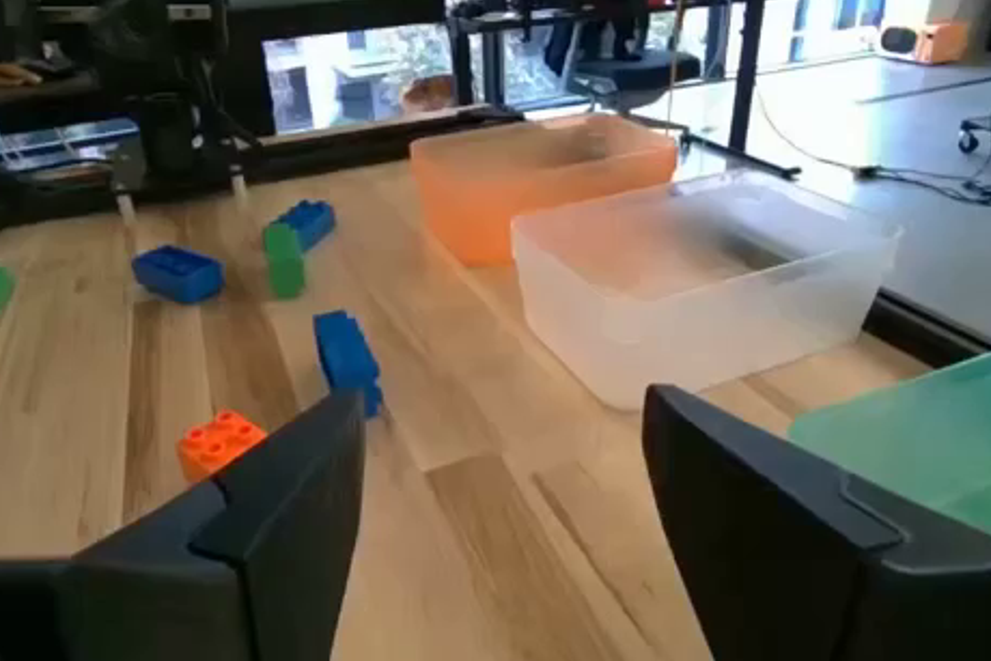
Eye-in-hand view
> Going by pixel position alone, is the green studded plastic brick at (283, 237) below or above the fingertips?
above
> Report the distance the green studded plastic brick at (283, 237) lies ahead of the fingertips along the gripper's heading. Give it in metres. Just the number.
0.380
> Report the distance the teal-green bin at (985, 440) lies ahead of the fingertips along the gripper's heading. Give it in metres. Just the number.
0.151
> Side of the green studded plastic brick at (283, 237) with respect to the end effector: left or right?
left
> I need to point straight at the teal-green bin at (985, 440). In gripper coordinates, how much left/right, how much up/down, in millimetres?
right: 211 and down: 101
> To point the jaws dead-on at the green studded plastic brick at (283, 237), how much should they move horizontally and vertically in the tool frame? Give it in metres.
left: 0.127 and down: 0.080
